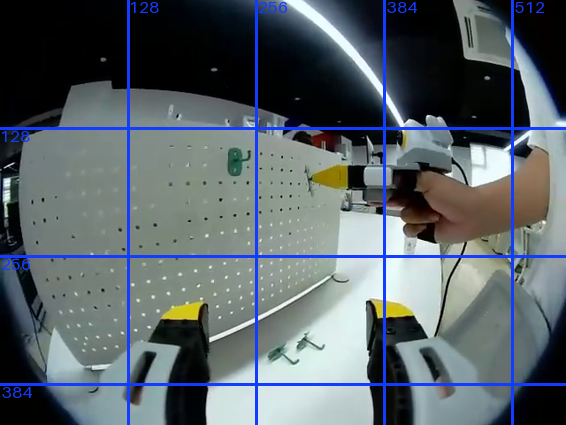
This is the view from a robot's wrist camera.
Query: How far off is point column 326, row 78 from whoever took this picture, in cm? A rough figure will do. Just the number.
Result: 229
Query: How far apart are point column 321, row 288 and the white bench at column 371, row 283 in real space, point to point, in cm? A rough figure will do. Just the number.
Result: 16
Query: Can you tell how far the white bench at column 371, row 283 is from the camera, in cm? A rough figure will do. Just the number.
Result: 50
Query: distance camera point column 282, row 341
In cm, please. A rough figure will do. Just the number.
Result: 29
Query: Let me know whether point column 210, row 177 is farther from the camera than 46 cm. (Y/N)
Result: N
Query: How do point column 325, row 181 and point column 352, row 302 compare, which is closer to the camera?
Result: point column 325, row 181
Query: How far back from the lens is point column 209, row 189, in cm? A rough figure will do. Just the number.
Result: 25
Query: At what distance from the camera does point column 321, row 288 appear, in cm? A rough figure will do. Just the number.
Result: 49
